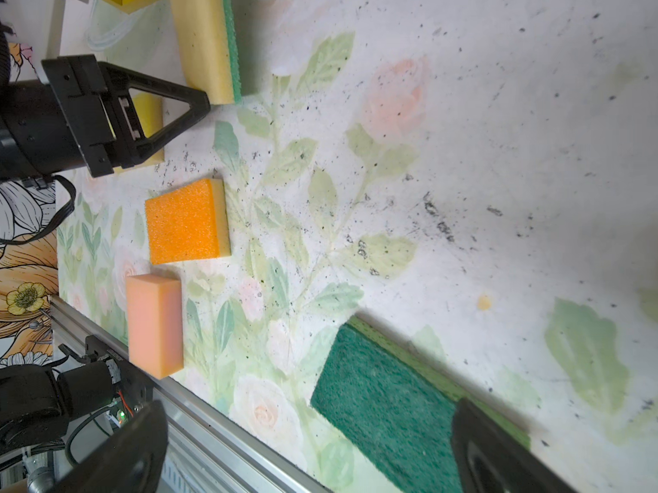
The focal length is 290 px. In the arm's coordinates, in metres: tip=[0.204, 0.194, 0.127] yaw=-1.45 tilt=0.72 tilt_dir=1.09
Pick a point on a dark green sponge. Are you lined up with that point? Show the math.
Dark green sponge: at (390, 402)
Spot straight below the gripper: (410, 319)
Gap right in the picture: about -0.006 m
Gap up in the picture: about -0.046 m
Picture right, in the arm's axes = (cos(yaw), sin(yaw)) = (cos(-1.45), sin(-1.45)) = (0.121, -0.993)
Picture up, in the arm's axes = (-sin(yaw), cos(yaw)) = (0.993, 0.121)
Move = gap right * picture right + gap up * picture up = -0.006 * (0.121, -0.993) + (-0.046) * (0.993, 0.121) = (-0.046, 0.000) m
Target = tip + move = (0.204, 0.194) + (-0.046, 0.000) = (0.158, 0.194) m
Distance to move = sqrt((-0.046)^2 + 0.000^2) = 0.046 m
Lined up (within 0.02 m)? 0.046 >= 0.02, so no
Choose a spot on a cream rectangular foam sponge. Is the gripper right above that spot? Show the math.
Cream rectangular foam sponge: at (154, 293)
Spot straight below the gripper: (410, 319)
Gap right in the picture: about -0.264 m
Gap up in the picture: about -0.011 m, ignoring height (the point only appears above the landing spot because of the viewpoint)
Picture right, in the arm's axes = (cos(yaw), sin(yaw)) = (cos(-1.45), sin(-1.45)) = (0.121, -0.993)
Picture up, in the arm's axes = (-sin(yaw), cos(yaw)) = (0.993, 0.121)
Move = gap right * picture right + gap up * picture up = -0.264 * (0.121, -0.993) + (-0.011) * (0.993, 0.121) = (-0.043, 0.261) m
Target = tip + move = (0.204, 0.194) + (-0.043, 0.261) = (0.161, 0.455) m
Distance to move = sqrt((-0.043)^2 + 0.261^2) = 0.265 m
Lined up (within 0.02 m)? 0.265 >= 0.02, so no
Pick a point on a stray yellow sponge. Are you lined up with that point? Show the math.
Stray yellow sponge: at (186, 214)
Spot straight below the gripper: (410, 319)
Gap right in the picture: about -0.213 m
Gap up in the picture: about 0.067 m
Picture right, in the arm's axes = (cos(yaw), sin(yaw)) = (cos(-1.45), sin(-1.45)) = (0.121, -0.993)
Picture up, in the arm's axes = (-sin(yaw), cos(yaw)) = (0.993, 0.121)
Move = gap right * picture right + gap up * picture up = -0.213 * (0.121, -0.993) + 0.067 * (0.993, 0.121) = (0.041, 0.220) m
Target = tip + move = (0.204, 0.194) + (0.041, 0.220) = (0.245, 0.414) m
Distance to move = sqrt(0.041^2 + 0.220^2) = 0.224 m
Lined up (within 0.02 m)? 0.224 >= 0.02, so no
